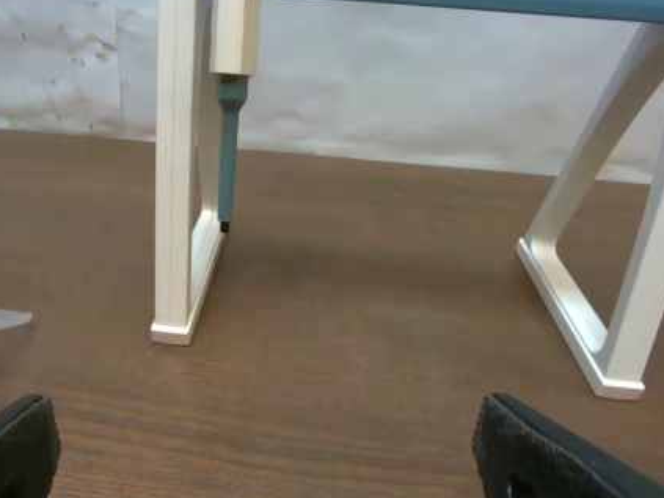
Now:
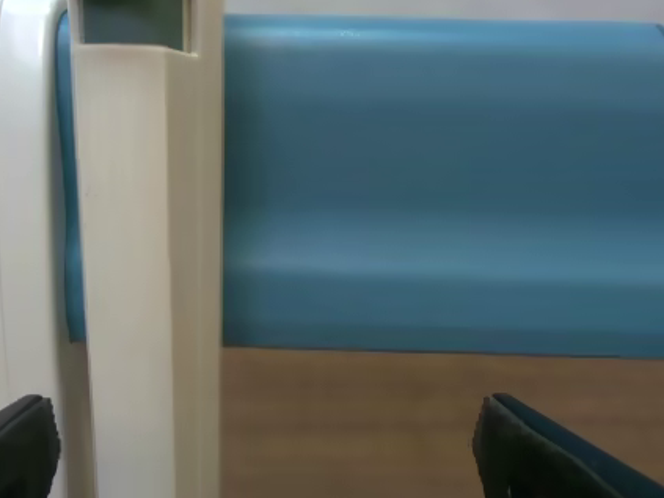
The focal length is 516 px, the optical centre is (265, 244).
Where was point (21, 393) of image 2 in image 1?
[178, 19]
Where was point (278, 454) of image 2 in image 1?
[291, 213]
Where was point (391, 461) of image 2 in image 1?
[369, 222]
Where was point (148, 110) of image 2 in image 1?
out of view
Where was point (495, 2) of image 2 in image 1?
out of view
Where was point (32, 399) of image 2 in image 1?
on the gripper
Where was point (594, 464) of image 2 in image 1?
on the gripper
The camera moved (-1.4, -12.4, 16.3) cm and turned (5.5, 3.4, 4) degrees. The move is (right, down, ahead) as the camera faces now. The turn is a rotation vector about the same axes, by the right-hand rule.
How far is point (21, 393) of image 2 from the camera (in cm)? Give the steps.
Match in image 1: (178, 19)
Lens distortion: small
With the camera's turn undone = (178, 19) rotated by (-5.5, -3.4, -4) degrees = (136, 81)
Shift in y = 81 - 393 = -312 px
Pixels from centre = 81 - 244 = -163 px
Depth = (focal length * move down - pixels from centre * move ahead) / shift = (516 * (-12.4) - (-163) * 16.3) / (-312) = (-6398.4 - (-2656.9)) / (-312) = -3741.5 / (-312) = 12.0 cm
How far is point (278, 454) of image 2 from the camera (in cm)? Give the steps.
Match in image 1: (291, 213)
Lens distortion: small
With the camera's turn undone = (291, 213) rotated by (-5.5, -3.4, -4) degrees = (260, 262)
Shift in y = 262 - 454 = -192 px
Pixels from centre = 262 - 244 = 18 px
Depth = (focal length * move down - pixels from centre * move ahead) / shift = (516 * (-12.4) - 18 * 16.3) / (-192) = (-6398.4 - 293.4) / (-192) = -6691.8 / (-192) = 34.9 cm
